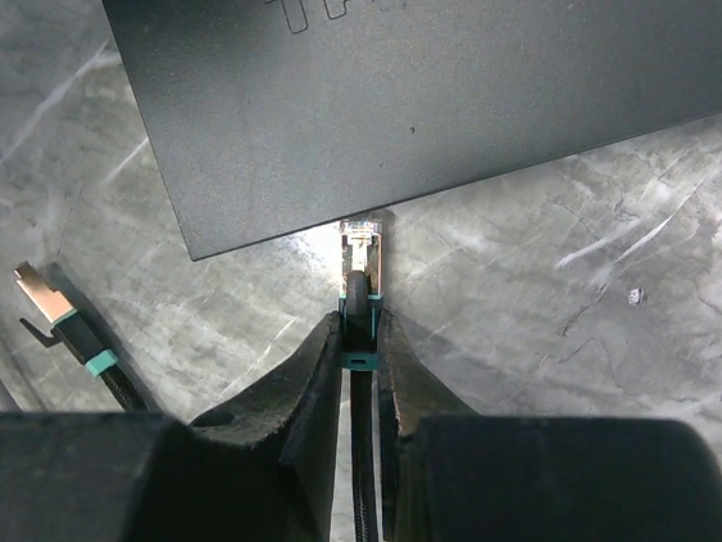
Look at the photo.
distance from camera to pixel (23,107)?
16.4 cm.

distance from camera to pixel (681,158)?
12.6 cm.

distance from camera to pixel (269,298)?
16.0 cm.

